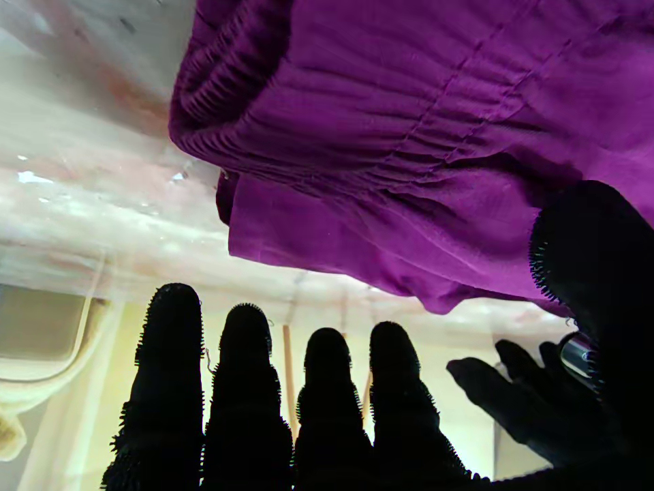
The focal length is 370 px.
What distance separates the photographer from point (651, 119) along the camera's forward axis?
3.65 inches

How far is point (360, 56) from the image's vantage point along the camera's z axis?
0.08 metres

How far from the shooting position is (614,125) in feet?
0.31

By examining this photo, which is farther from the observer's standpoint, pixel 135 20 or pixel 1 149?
pixel 1 149

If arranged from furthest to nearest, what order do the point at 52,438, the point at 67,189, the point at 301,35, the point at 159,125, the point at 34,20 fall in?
the point at 52,438, the point at 67,189, the point at 159,125, the point at 34,20, the point at 301,35

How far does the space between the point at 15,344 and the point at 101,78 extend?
0.46 m

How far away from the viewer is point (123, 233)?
0.23m

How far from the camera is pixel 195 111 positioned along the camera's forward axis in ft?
0.32

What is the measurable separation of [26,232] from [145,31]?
22.2 centimetres

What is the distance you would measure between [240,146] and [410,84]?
4.7 cm

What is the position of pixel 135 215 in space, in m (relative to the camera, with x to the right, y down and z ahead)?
(-0.105, -0.016, 0.206)

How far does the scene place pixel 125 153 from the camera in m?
0.15

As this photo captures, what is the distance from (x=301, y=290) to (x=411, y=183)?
0.22 meters

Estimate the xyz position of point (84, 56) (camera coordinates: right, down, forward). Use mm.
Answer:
(-68, -53, 104)

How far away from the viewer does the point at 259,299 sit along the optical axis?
0.37 m

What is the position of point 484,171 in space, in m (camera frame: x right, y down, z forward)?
(0.047, -0.022, 0.110)

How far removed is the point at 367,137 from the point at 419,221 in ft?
0.14

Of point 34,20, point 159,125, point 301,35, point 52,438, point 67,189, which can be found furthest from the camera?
point 52,438

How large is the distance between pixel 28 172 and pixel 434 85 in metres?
0.18

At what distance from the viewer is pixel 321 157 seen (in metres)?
0.10

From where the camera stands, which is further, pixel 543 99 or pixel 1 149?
pixel 1 149

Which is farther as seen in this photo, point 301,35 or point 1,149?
point 1,149

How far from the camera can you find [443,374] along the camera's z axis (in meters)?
0.63
